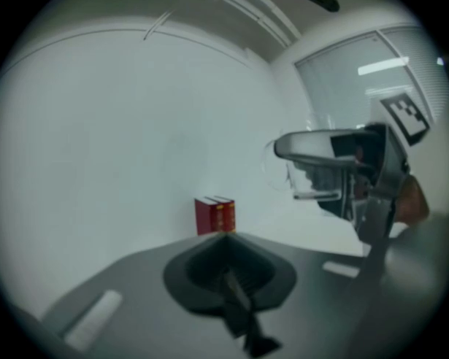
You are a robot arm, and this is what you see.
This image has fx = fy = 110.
> Tell me how far into the scene point (271, 212) sits, measured from the camera.
[A] 38.6 centimetres
[B] 74.7 centimetres
[B] 74.7 centimetres
> How far does the camera sit from point (311, 112)?
[A] 73.6 centimetres
[B] 107.8 centimetres
[C] 157.7 centimetres
[D] 230.9 centimetres
[A] 73.6 centimetres
> depth of point (164, 224)
[A] 71.7 centimetres
[B] 21.8 centimetres
[C] 39.5 centimetres
[C] 39.5 centimetres
> Please compute the straight-line distance between the red books at pixel (216, 215) and point (311, 112).
[A] 250.6 centimetres
[B] 114.4 centimetres
[C] 549.0 centimetres
[D] 52.2 centimetres
[B] 114.4 centimetres
> For this image, determine the depth of the red books at pixel (216, 215).
[A] 17.1 centimetres
[B] 65.8 centimetres
[C] 33.6 centimetres
[D] 128.9 centimetres
[C] 33.6 centimetres
> Who is nearer to the camera, point (259, 141) or point (144, 180)?
[A] point (259, 141)
[B] point (144, 180)
[B] point (144, 180)
